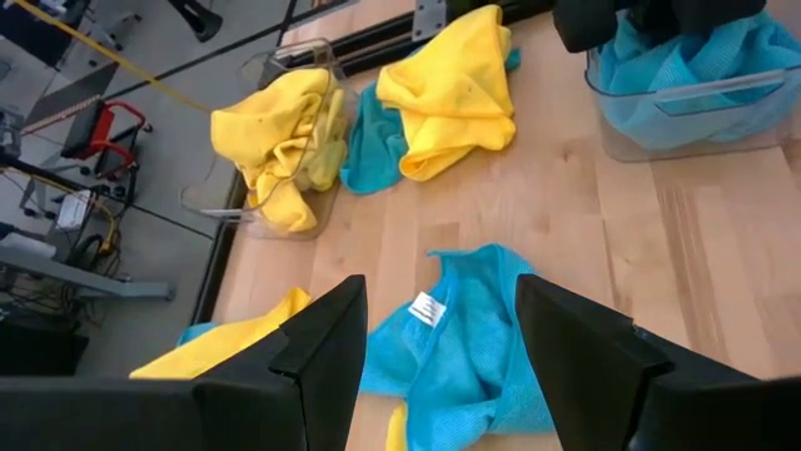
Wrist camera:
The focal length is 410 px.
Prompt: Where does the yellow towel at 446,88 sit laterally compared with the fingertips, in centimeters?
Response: Roughly 3.6 cm right for the yellow towel at 446,88.

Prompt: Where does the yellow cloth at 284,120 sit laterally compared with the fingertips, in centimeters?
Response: Roughly 15.6 cm left for the yellow cloth at 284,120.

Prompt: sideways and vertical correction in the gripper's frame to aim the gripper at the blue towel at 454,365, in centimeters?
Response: To line the gripper up with the blue towel at 454,365 in its own frame, it should move 3.1 cm right and 15.9 cm down.

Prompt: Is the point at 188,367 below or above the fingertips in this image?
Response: The point at 188,367 appears below the fingertips in the image.

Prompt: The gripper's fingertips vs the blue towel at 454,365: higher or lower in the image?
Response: The gripper's fingertips are higher in the image.

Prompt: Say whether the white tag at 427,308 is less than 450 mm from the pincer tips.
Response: yes

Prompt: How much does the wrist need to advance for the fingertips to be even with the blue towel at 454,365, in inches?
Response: 6.8 in.

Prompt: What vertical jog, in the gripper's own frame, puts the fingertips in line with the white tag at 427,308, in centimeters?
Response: The TCP, moving up or down in the gripper's frame to center on the white tag at 427,308, needs to go 12.2 cm down.

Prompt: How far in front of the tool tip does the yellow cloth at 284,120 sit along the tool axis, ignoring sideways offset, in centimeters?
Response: About 41.1 cm, forward only.

